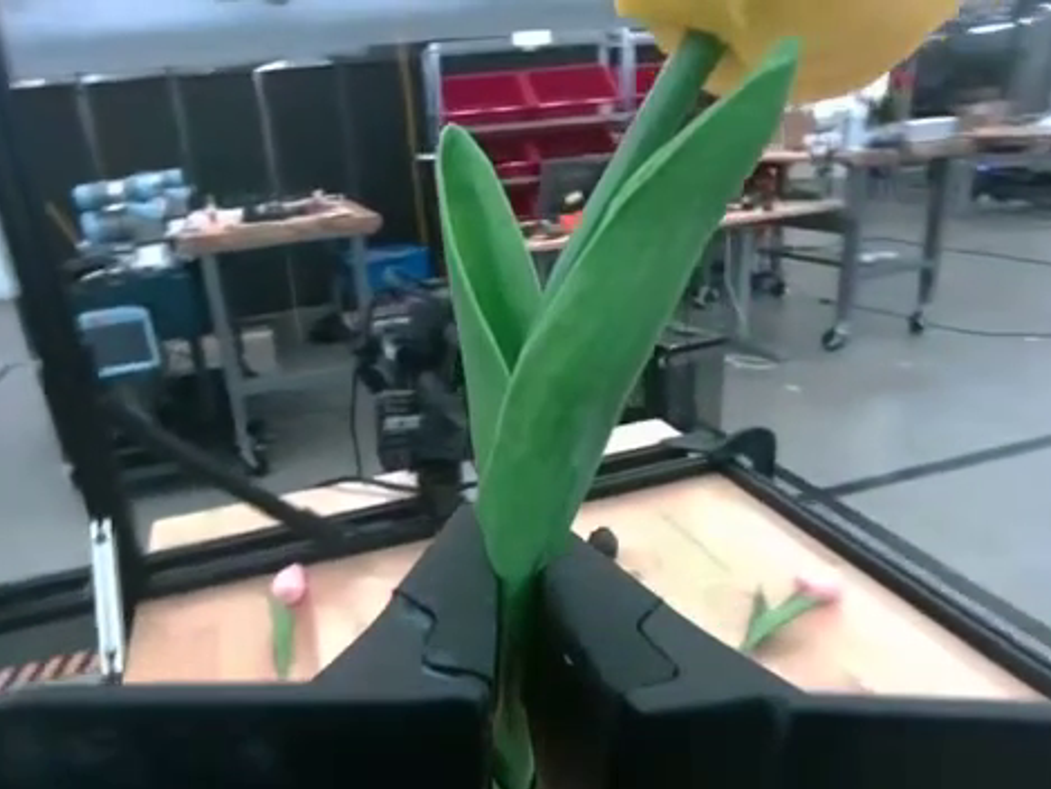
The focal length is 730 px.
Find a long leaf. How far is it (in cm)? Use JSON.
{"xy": [610, 305], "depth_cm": 7.9}
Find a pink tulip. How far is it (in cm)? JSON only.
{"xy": [292, 583], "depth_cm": 75.1}
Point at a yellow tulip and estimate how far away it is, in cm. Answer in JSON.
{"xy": [859, 34], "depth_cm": 8.6}
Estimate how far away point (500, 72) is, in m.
4.322
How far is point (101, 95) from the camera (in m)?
4.240
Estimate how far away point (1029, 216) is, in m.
5.666
